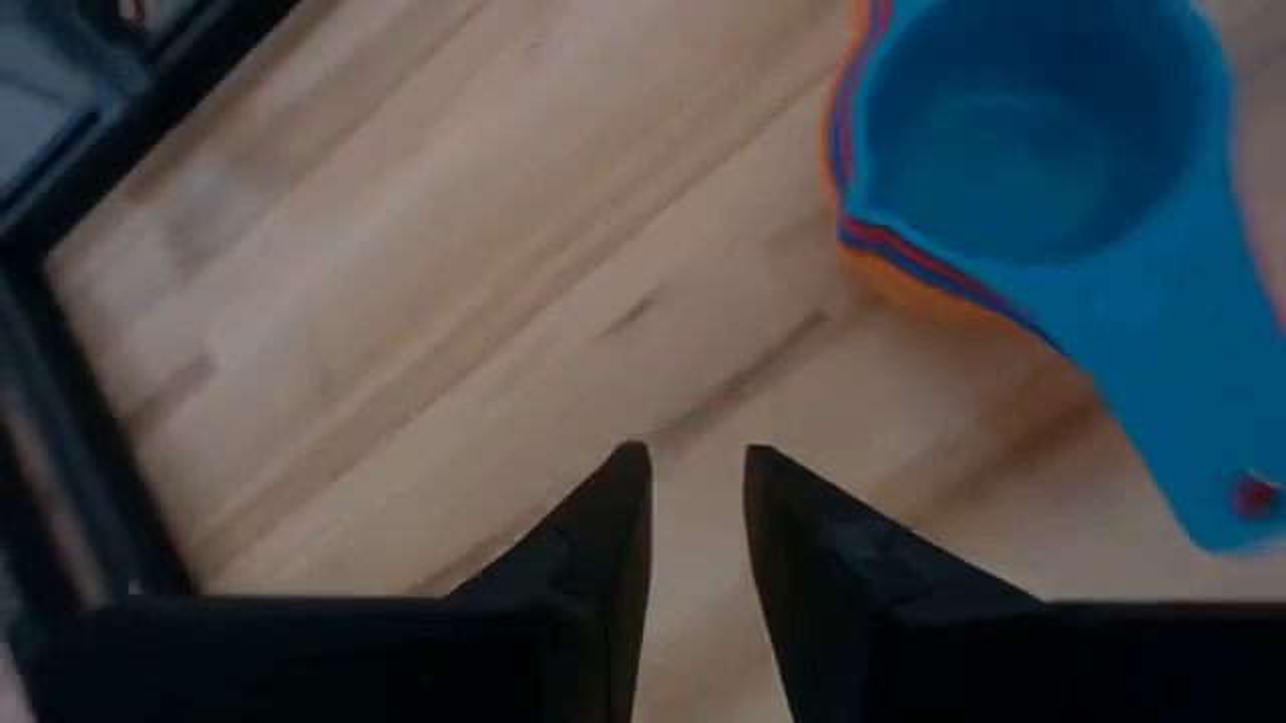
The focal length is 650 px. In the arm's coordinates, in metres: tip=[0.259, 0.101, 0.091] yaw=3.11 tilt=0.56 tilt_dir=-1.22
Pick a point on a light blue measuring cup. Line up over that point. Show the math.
Light blue measuring cup: pixel (1041, 121)
Going straight down, the gripper lands at: (753, 479)
Error right in the picture ≈ 0.076 m
Error up in the picture ≈ 0.085 m
Picture right, in the arm's axes = (cos(yaw), sin(yaw)) = (cos(3.11), sin(3.11)) = (-1.000, 0.032)
Picture up, in the arm's axes = (-sin(yaw), cos(yaw)) = (-0.032, -1.000)
Move = error right · picture right + error up · picture up = 0.076 · (-1.000, 0.032) + 0.085 · (-0.032, -1.000) = (-0.079, -0.083) m
Goal = tip + move = (0.259, 0.101) + (-0.079, -0.083) = (0.180, 0.018) m
Length of the move = √((-0.079)² + (-0.083)²) = 0.115 m
Already lined up (within 0.02 m)? 0.115 ≥ 0.02, so no
